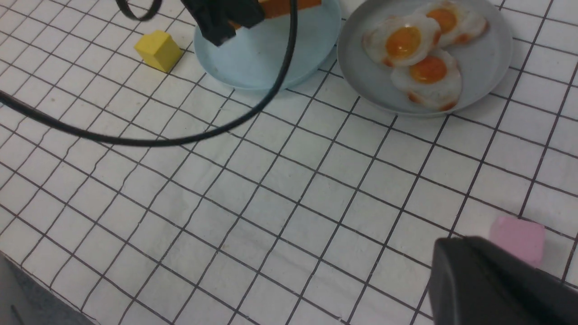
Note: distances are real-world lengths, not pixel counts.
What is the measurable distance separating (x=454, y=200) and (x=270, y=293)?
19.8 cm

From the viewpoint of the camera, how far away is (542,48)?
44.9 cm

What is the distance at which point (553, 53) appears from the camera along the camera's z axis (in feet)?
1.454

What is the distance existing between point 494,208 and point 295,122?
0.729ft

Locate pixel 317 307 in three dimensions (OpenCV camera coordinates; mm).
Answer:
(18, 126, 375)

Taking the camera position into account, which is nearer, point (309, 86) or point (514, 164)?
point (514, 164)

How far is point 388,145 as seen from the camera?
432mm

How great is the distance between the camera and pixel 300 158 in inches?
17.50

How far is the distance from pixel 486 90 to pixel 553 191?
0.119m

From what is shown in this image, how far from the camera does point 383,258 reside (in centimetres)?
38.3

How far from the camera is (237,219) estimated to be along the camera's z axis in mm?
427

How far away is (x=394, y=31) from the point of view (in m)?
0.477

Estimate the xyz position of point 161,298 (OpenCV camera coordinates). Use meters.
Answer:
(-0.134, 0.127, 0.405)

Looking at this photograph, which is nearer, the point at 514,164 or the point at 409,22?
the point at 514,164

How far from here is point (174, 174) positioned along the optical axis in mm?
464

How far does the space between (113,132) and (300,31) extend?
10.41 inches

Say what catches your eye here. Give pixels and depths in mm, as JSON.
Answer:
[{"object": "pink block", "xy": [517, 237], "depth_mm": 337}]

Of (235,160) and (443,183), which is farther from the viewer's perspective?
(235,160)
